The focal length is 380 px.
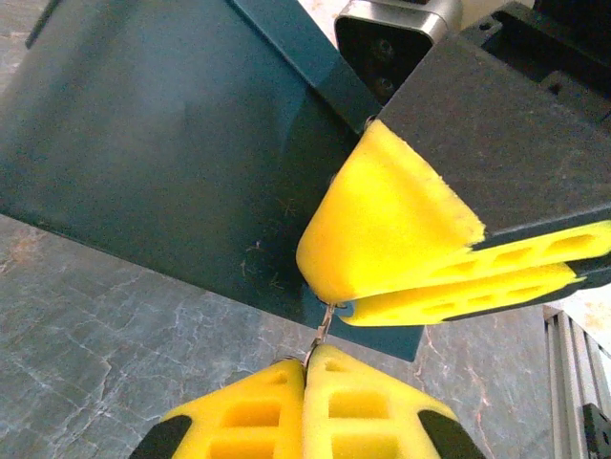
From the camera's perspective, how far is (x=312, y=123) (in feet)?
0.329

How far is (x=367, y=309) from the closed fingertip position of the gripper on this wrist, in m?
0.022

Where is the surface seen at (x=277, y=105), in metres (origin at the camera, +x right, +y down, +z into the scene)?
(-0.006, -0.030, 0.091)

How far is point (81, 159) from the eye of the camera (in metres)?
0.065

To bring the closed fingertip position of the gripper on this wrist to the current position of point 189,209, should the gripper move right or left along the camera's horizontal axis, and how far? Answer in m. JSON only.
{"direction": "left", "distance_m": 0.025}

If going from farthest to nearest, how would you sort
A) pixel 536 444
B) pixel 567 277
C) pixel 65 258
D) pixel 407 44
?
pixel 536 444, pixel 65 258, pixel 407 44, pixel 567 277

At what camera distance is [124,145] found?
0.069m

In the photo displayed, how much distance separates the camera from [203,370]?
0.200 meters

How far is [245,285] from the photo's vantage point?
90 mm

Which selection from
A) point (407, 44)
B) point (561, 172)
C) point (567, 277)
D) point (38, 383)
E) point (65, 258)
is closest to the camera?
point (561, 172)

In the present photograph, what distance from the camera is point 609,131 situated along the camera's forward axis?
2.98 inches

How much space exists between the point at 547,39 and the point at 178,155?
91 millimetres

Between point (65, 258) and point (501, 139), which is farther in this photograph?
point (65, 258)

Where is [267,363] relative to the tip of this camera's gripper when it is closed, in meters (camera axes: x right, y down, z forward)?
(-0.021, 0.046, 0.132)

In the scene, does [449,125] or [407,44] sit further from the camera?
[407,44]

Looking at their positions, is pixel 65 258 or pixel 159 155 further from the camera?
pixel 65 258

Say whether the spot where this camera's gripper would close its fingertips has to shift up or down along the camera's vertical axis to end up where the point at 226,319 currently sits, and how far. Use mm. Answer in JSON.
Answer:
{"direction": "down", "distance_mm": 20}

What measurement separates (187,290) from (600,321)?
0.657 metres

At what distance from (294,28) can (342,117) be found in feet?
0.090

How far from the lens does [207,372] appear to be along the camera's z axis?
201mm

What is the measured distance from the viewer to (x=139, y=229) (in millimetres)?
73

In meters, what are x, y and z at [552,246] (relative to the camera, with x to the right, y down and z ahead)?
(0.053, 0.003, 0.079)

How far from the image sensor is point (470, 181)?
7.2 centimetres

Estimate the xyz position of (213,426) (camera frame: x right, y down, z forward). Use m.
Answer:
(-0.015, 0.032, 0.062)

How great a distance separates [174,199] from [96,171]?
0.051ft

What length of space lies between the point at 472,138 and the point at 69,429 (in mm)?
180

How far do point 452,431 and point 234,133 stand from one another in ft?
0.232
